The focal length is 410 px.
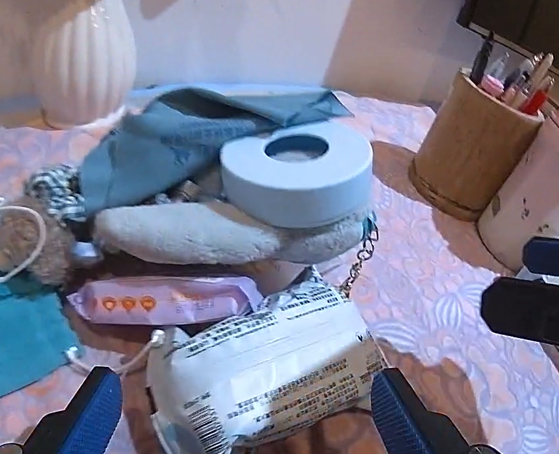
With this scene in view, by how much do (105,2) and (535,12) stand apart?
532mm

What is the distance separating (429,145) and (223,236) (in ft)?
0.879

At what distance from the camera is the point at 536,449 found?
7.70 inches

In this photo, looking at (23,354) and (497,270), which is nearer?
(23,354)

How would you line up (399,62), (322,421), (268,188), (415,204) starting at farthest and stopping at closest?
(399,62) → (415,204) → (322,421) → (268,188)

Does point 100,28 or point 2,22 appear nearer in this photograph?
point 100,28

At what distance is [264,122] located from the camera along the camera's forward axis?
0.184 meters

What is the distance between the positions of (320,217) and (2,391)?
0.532 feet

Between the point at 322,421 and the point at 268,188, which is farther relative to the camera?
the point at 322,421

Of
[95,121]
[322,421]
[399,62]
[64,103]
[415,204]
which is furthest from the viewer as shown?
[399,62]

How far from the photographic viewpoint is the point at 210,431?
0.419 feet

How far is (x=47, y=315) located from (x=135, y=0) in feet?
1.059

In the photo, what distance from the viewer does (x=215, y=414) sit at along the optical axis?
0.130 meters

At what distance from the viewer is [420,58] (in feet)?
1.812

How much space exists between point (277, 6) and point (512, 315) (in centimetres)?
41.6

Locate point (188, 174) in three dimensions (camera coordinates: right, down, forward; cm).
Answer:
(-4.2, -2.5, 18.7)

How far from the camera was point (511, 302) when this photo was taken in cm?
11.3

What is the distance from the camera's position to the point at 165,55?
1.315 feet

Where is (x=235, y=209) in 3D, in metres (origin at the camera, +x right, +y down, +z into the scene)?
(-0.018, -0.007, 0.166)

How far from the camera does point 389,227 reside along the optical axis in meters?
0.314

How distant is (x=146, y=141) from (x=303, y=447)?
164 millimetres

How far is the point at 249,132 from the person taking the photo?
0.183 meters

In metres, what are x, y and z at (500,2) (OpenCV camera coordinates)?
(0.277, -0.283, 0.392)
